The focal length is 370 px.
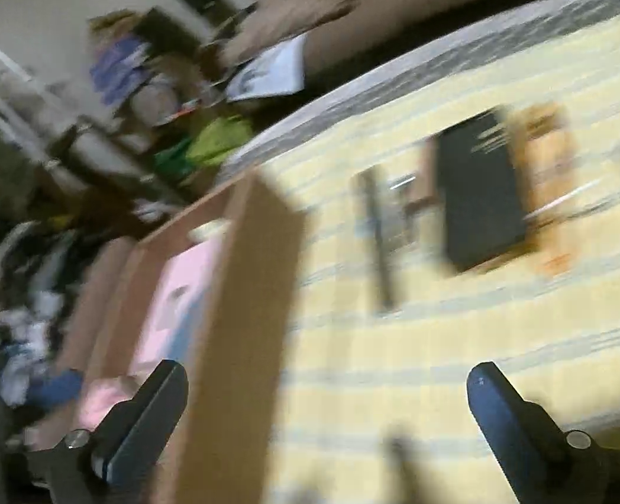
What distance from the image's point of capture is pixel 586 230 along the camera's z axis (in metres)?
0.186

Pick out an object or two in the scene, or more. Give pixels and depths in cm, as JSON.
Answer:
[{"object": "black phone case", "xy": [481, 193], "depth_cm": 25.5}, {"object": "yellow-clothed counter", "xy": [513, 349], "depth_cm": 18.6}, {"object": "box wall", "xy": [241, 338], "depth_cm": 25.5}, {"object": "black strip", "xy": [380, 243], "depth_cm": 30.5}]

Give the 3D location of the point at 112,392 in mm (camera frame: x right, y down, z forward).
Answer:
(-202, 141, 312)

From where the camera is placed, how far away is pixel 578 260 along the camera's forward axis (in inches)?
7.16

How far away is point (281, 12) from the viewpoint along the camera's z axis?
94.2 centimetres

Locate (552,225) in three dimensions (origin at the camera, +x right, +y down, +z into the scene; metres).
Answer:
(0.162, -0.018, 0.206)

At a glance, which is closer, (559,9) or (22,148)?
(559,9)

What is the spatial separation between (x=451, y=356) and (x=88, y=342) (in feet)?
2.881

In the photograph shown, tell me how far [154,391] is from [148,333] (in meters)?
0.359

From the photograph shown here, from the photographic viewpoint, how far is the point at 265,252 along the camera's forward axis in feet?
1.002

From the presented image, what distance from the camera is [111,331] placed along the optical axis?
14.92 inches

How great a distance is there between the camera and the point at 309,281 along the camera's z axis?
335 mm

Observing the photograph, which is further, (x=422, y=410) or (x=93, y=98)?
(x=93, y=98)

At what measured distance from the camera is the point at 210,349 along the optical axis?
23.0 centimetres

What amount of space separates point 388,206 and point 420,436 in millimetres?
201

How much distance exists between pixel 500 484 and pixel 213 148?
4.591ft

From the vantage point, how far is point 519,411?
75 mm

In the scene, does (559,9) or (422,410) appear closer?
(422,410)
